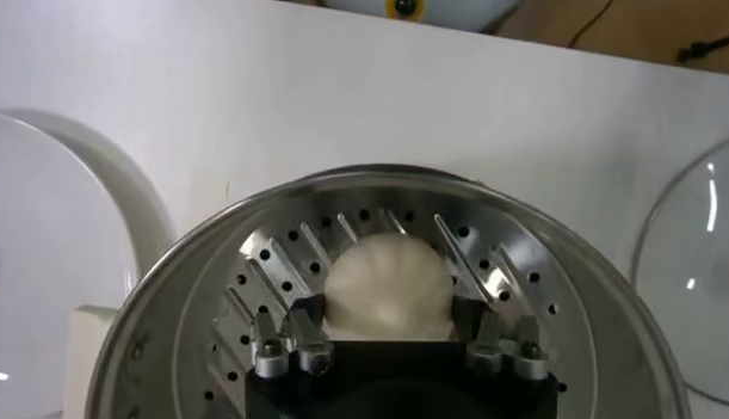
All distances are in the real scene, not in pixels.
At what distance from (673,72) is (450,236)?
0.306m

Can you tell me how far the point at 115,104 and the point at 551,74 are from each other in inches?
16.86

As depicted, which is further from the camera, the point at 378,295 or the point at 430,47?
the point at 430,47

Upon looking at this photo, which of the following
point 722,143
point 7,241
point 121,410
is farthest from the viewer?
point 7,241

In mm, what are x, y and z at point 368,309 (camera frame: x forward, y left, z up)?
(220, -2, -56)

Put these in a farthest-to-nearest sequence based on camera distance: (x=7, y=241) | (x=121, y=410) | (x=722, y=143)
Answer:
(x=7, y=241) → (x=722, y=143) → (x=121, y=410)

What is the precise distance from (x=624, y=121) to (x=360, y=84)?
0.258 m

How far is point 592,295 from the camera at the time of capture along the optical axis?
23.4cm

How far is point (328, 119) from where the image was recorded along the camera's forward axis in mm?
383

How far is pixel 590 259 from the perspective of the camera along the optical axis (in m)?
0.170

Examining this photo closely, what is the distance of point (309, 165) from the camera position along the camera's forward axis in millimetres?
390

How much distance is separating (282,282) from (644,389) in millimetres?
214

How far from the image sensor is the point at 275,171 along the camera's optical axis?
1.283 feet

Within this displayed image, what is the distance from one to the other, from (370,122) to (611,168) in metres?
0.241

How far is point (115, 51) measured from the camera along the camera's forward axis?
1.254 feet

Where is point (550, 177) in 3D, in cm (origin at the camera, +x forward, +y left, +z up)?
(37.9, -18.2, 3.2)

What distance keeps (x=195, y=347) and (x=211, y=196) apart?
0.579ft

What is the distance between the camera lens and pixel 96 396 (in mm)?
190

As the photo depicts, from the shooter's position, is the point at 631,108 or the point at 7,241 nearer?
the point at 631,108

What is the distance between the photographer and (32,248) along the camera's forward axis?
0.410 m

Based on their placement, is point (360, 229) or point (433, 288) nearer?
point (433, 288)

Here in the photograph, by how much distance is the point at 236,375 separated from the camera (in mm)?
272

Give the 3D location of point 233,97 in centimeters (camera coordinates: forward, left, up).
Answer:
(38.4, 12.8, 11.0)
